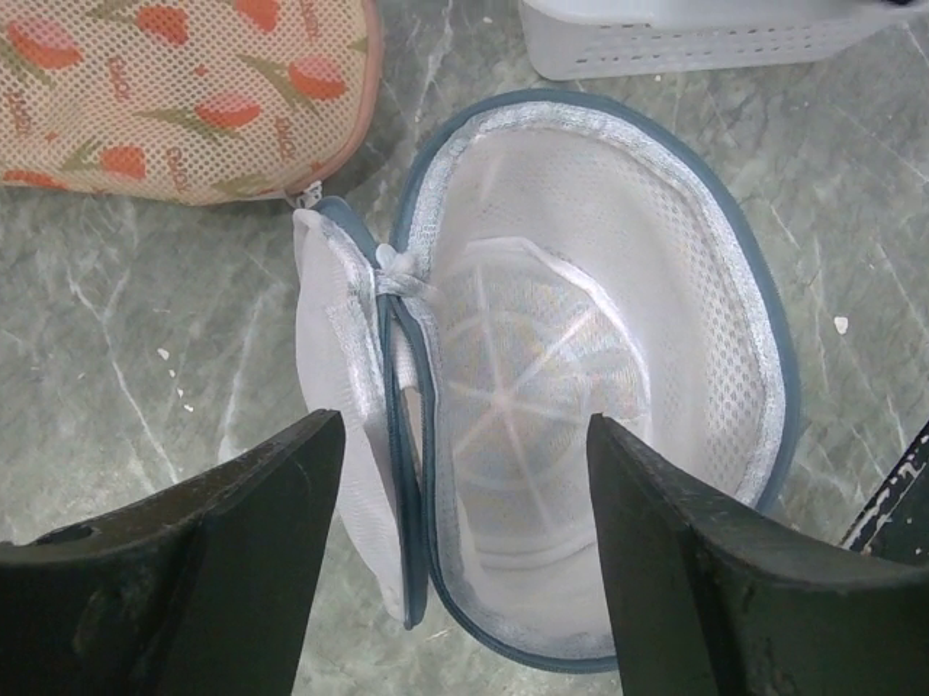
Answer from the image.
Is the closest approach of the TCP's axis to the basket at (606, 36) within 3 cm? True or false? false
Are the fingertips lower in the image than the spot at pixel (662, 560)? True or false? False.
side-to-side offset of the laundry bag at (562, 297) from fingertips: Close to 4.3 cm right.
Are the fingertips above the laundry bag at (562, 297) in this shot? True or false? False.
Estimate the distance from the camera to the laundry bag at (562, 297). Roughly 33.6 cm.
